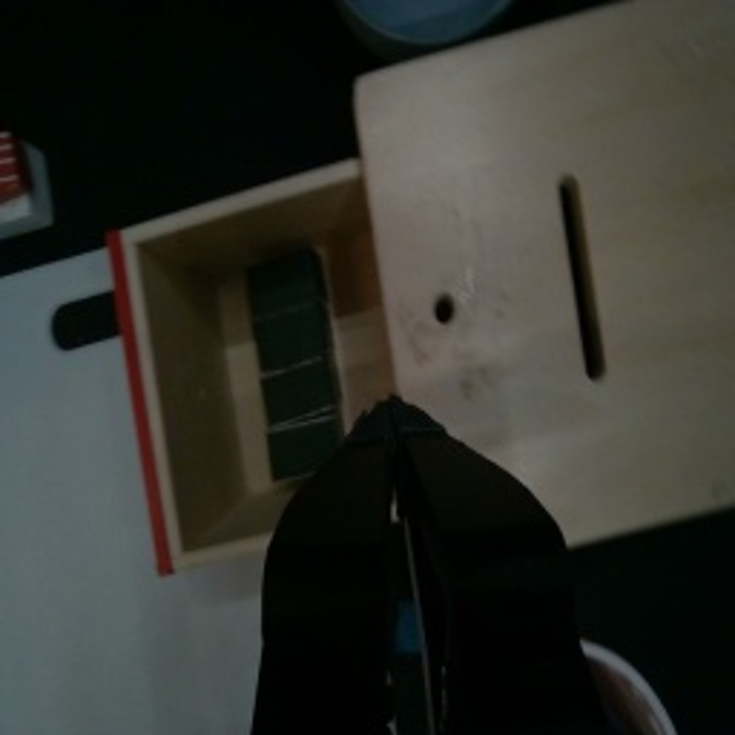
distance camera the spot at x=119, y=633
a) 0.278m
b) 1.259m
c) 2.680m
d) 0.591m
-> a
Let me know the depth of the spot at x=30, y=437.
a) 0.596m
b) 1.236m
c) 0.287m
-> c
If you measured straight from the open drawer located at x=245, y=360 to the spot at x=122, y=670 with a ruler, what would you get?
a) 0.300m
b) 0.548m
c) 0.164m
-> c
How much distance lies between the spot at x=144, y=592 and the spot at x=119, y=633, point to point?
a) 0.037m
b) 0.081m
c) 0.025m
d) 0.055m
-> c
